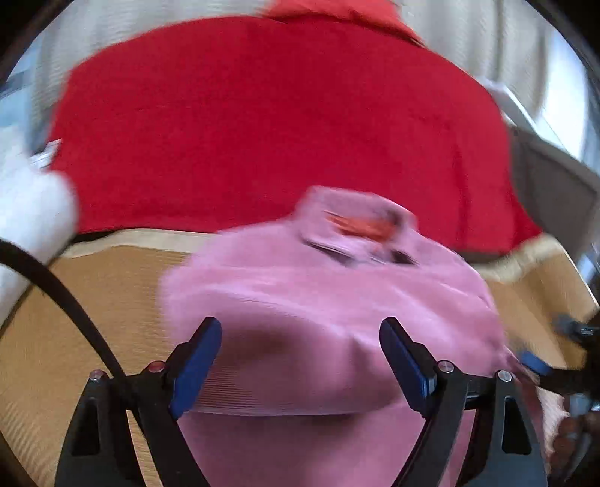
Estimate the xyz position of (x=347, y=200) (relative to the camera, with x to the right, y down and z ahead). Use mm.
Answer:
(72, -94, 363)

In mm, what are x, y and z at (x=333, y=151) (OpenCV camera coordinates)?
(53, -185, 369)

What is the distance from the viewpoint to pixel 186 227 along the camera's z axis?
358 millimetres

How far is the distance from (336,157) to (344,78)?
0.566 feet

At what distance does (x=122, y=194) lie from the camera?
0.32 m

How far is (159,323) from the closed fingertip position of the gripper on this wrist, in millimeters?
160

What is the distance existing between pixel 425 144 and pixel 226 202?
0.40m

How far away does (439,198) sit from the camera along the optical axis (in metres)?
0.41

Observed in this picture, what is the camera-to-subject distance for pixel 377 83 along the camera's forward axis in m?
0.34

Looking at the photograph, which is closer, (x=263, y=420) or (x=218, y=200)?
(x=263, y=420)

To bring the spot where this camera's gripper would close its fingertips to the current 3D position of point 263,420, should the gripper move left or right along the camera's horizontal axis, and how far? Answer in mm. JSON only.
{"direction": "left", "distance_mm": 30}

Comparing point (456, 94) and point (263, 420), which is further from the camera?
point (456, 94)

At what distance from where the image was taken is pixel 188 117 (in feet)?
1.06

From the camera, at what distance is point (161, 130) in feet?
1.05

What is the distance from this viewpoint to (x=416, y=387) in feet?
0.24

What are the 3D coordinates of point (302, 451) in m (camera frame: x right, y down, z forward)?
(0.000, 0.146, 0.130)

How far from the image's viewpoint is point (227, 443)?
0.13 metres

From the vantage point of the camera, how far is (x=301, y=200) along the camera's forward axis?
374 millimetres

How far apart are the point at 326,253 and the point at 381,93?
33.6 cm

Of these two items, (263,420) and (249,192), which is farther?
(249,192)

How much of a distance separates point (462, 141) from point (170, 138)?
1.992 feet

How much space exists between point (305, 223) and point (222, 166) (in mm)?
170

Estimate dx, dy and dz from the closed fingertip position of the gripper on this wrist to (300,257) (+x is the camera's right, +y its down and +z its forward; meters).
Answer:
(-0.004, -0.036, 0.180)

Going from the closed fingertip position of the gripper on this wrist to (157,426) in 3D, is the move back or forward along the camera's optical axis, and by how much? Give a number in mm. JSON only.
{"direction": "back", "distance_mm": 86}

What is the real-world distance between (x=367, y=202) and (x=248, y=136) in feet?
0.75
